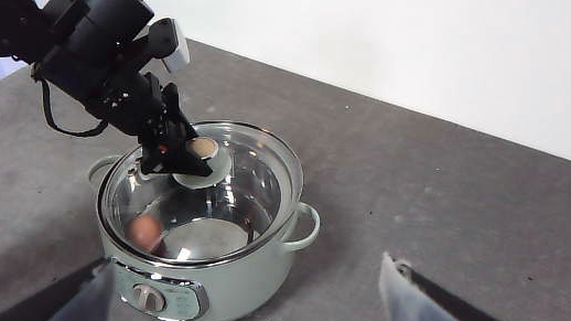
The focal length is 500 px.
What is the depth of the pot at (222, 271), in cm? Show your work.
Actual size ≈ 22.6 cm
Opposite edges: (109, 260), (300, 191)
Size in pixels = √((300 − 109)² + (260 − 191)²) = 203 px
Distance = focal length × actual size ÷ size in pixels = 500 × 22.6 ÷ 203 = 55.7 cm
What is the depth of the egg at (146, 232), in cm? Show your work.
Actual size ≈ 4.6 cm
Opposite edges: (133, 219), (158, 244)
Size in pixels = √((158 − 133)² + (244 − 219)²) = 35 px
Distance = focal length × actual size ÷ size in pixels = 500 × 4.6 ÷ 35 = 65.7 cm
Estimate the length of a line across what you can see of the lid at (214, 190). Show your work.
Actual size ≈ 23.7 cm
Opposite edges: (110, 234), (296, 157)
Size in pixels = √((296 − 110)² + (234 − 157)²) = 201 px
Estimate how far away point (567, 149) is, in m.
0.83
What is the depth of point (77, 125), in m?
0.90
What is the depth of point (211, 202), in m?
0.69
